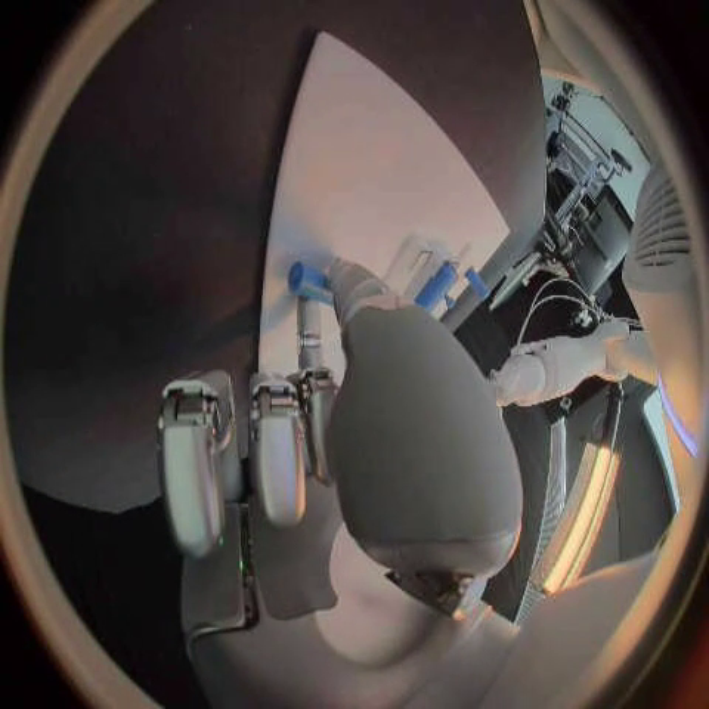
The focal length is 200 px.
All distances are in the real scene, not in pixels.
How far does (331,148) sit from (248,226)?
0.048 m

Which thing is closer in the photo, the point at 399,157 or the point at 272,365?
the point at 399,157

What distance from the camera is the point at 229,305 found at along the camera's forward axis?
0.104 m

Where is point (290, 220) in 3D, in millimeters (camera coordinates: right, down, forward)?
(-30, -53, 89)

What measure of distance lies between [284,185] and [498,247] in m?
0.394

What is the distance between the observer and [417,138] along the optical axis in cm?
8.4

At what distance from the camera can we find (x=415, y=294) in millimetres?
192

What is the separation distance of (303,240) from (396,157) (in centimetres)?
6.5

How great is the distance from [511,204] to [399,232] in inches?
9.04

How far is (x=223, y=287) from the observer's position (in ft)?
0.308

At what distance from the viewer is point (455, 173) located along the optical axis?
0.116 metres

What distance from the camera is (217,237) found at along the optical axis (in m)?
0.074

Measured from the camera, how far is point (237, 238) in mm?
81

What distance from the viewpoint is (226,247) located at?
8.0cm

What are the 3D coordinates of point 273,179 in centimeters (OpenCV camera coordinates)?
(-3.4, -6.1, 7.2)

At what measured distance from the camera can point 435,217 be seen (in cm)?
14.3

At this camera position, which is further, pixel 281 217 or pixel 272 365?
pixel 272 365

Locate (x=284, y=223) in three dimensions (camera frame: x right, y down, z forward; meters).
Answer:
(-0.033, -0.051, 0.088)

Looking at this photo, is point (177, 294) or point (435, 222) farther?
point (435, 222)

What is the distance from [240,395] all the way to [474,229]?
0.299 metres

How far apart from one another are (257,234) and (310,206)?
2.9 cm
